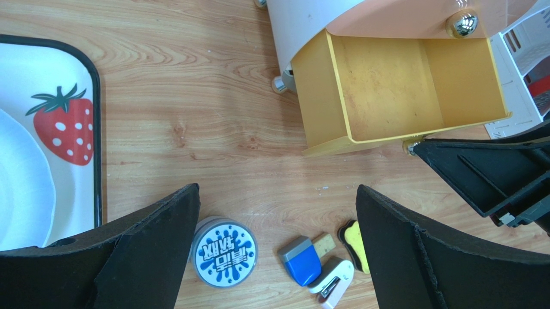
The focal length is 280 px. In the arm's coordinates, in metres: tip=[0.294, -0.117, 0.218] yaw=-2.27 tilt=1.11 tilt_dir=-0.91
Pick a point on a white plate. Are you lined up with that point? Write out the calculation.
White plate: pixel (27, 189)
Going straight down, the gripper lands at: (212, 201)
Error right in the image: about -0.168 m
Error up in the image: about 0.005 m
Image right, in the arm's axes = (cos(yaw), sin(yaw)) = (cos(-2.27), sin(-2.27)) = (-0.644, -0.765)
Image up, in the arm's axes = (-sin(yaw), cos(yaw)) = (0.765, -0.644)
Move = error right * image right + error up * image up = -0.168 * (-0.644, -0.765) + 0.005 * (0.765, -0.644) = (0.112, 0.125) m
Target = tip + move = (0.294, -0.117) + (0.112, 0.125) = (0.406, 0.008) m
Length of the move = sqrt(0.112^2 + 0.125^2) = 0.168 m
Lined up (within 0.02 m)? 0.168 >= 0.02, so no
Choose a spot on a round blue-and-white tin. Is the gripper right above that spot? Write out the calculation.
Round blue-and-white tin: pixel (224, 248)
Going straight down, the gripper lands at: (212, 201)
Error right in the image: about 0.002 m
Error up in the image: about -0.046 m
Image right, in the arm's axes = (cos(yaw), sin(yaw)) = (cos(-2.27), sin(-2.27)) = (-0.644, -0.765)
Image up, in the arm's axes = (-sin(yaw), cos(yaw)) = (0.765, -0.644)
Move = error right * image right + error up * image up = 0.002 * (-0.644, -0.765) + (-0.046) * (0.765, -0.644) = (-0.036, 0.028) m
Target = tip + move = (0.294, -0.117) + (-0.036, 0.028) = (0.258, -0.089) m
Length of the move = sqrt((-0.036)^2 + 0.028^2) = 0.046 m
Lined up (within 0.02 m)? 0.046 >= 0.02, so no
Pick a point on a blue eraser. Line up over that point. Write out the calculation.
Blue eraser: pixel (298, 256)
Going straight down, the gripper lands at: (212, 201)
Error right in the image: about 0.106 m
Error up in the image: about -0.066 m
Image right, in the arm's axes = (cos(yaw), sin(yaw)) = (cos(-2.27), sin(-2.27)) = (-0.644, -0.765)
Image up, in the arm's axes = (-sin(yaw), cos(yaw)) = (0.765, -0.644)
Move = error right * image right + error up * image up = 0.106 * (-0.644, -0.765) + (-0.066) * (0.765, -0.644) = (-0.119, -0.039) m
Target = tip + move = (0.294, -0.117) + (-0.119, -0.039) = (0.175, -0.156) m
Length of the move = sqrt((-0.119)^2 + (-0.039)^2) = 0.125 m
Lined up before the move (within 0.02 m)? 0.125 >= 0.02, so no
